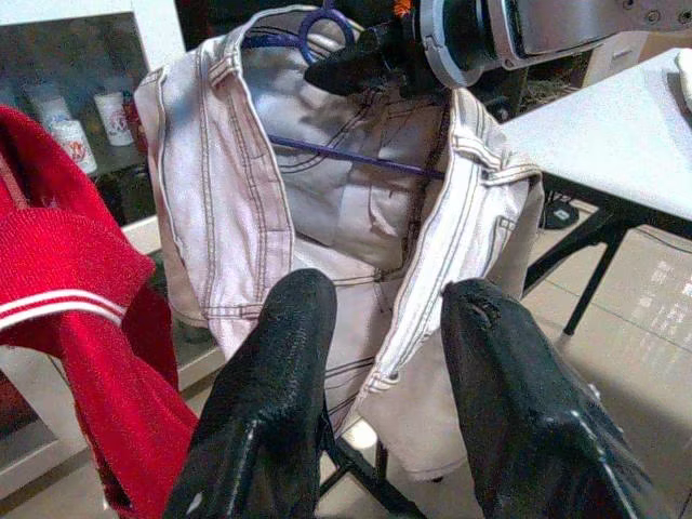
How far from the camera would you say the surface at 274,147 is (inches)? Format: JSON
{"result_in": 14.3}
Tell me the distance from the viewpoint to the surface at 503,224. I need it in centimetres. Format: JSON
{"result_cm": 31.4}
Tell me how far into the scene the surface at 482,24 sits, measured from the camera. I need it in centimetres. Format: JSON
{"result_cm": 23.3}
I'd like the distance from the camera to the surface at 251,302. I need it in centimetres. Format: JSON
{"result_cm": 33.3}
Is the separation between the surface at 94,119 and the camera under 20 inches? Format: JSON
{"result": false}
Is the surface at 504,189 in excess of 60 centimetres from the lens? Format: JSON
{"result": false}
